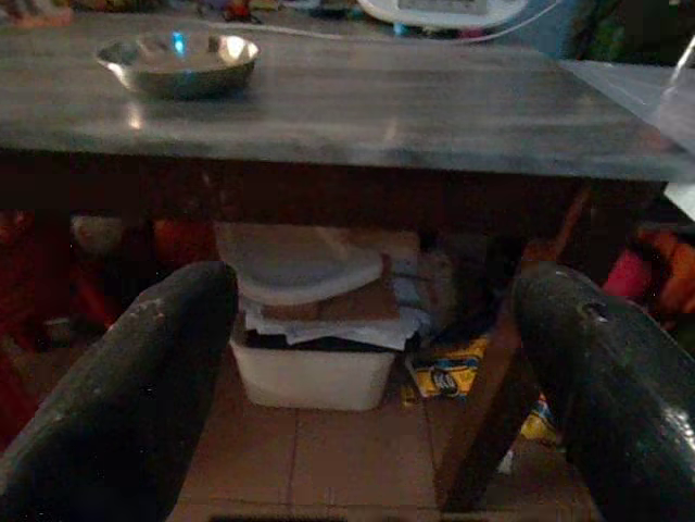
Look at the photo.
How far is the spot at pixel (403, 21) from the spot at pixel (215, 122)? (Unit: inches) About 16.6in.
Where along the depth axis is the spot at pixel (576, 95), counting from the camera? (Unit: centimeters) About 45.2cm from the camera.
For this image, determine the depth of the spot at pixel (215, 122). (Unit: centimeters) Looks like 34.5cm.
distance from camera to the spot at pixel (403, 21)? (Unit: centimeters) Its depth is about 63.9cm.
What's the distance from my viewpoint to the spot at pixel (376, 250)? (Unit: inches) About 34.0in.
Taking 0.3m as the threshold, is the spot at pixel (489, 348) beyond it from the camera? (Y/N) Y
